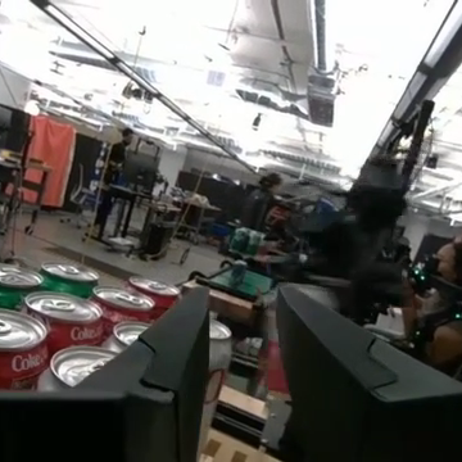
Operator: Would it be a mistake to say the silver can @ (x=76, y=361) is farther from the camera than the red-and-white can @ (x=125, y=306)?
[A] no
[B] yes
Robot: B
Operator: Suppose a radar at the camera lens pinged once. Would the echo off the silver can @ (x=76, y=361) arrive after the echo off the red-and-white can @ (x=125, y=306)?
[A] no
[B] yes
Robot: A
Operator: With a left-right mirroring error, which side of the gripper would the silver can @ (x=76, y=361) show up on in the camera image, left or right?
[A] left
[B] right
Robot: B
